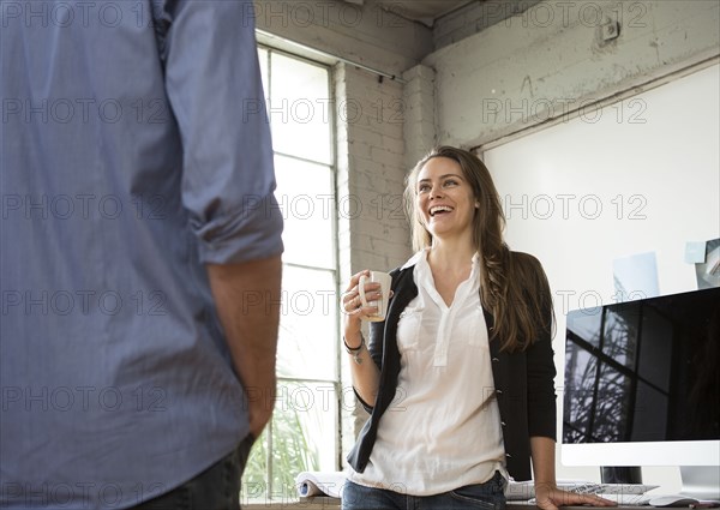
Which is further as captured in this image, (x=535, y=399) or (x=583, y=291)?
(x=583, y=291)

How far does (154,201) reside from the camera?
97 centimetres

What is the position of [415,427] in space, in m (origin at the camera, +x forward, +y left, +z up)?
(2.11, -0.12, -0.38)

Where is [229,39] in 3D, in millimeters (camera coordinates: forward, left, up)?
(983, 135, 224)

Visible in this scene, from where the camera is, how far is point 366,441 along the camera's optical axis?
2.14m

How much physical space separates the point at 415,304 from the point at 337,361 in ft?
9.39

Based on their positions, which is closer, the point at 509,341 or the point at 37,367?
the point at 37,367

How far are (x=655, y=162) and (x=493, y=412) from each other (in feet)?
8.87

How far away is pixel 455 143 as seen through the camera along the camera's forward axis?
5.42 meters

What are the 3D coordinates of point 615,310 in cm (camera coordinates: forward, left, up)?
(235, -63, -14)

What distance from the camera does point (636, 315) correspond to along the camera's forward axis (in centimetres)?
230

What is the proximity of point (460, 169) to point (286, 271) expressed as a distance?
2.47 meters

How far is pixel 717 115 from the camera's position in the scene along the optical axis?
4273 millimetres

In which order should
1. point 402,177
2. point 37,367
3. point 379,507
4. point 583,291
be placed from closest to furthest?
point 37,367
point 379,507
point 583,291
point 402,177

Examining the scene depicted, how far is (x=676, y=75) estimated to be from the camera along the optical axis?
14.7 feet

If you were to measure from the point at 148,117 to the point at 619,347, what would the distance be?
161 centimetres

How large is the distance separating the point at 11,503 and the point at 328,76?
15.3 ft

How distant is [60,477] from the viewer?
36.2 inches

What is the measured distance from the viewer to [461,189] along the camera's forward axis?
248 centimetres

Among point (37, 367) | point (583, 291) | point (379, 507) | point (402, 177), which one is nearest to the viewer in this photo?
point (37, 367)

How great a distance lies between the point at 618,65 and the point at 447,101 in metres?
1.16

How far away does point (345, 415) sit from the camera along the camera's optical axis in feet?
16.5
